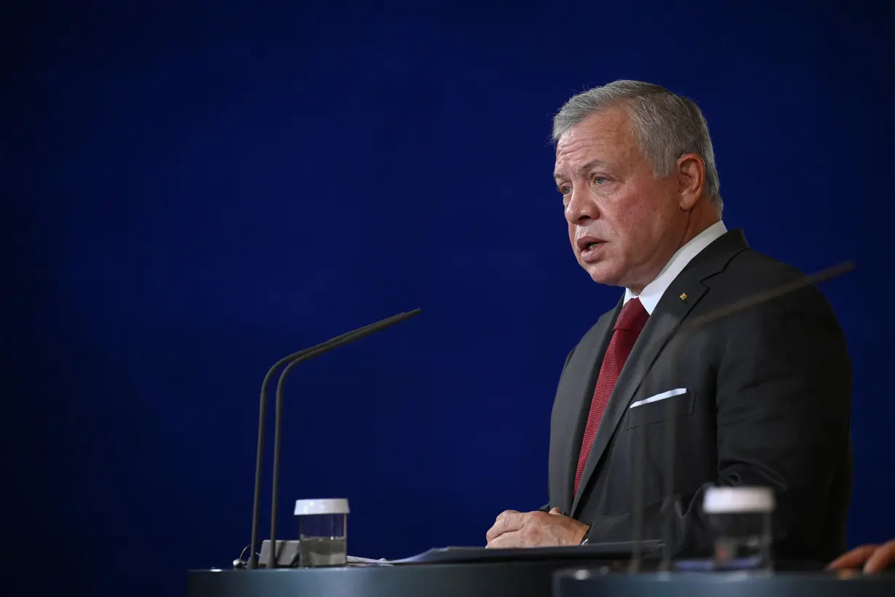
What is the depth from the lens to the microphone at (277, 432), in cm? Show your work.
Edge pixels: (398, 313), (251, 568)
Actual span across the line of sight ≈ 31.4 cm
Span in the image = sqrt((398 - 251)^2 + (568 - 313)^2) = 294 px
Focal length ≈ 8380 px
Distance from the camera = focal length * actual span / span in the image = 8380 * 31.4 / 294 = 895.0 cm
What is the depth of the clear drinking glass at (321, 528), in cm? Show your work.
Edge pixels: (321, 498), (321, 566)
Actual span across the line of sight ≈ 7.2 cm
Span in the image = 566 - 498 = 68 px
Distance from the camera = focal length * actual span / span in the image = 8380 * 7.2 / 68 = 887.3 cm
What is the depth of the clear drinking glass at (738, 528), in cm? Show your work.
Edge pixels: (733, 486), (733, 568)
Actual span across the line of sight ≈ 8.3 cm
Span in the image = 568 - 486 = 82 px
Distance from the camera = focal length * actual span / span in the image = 8380 * 8.3 / 82 = 848.2 cm
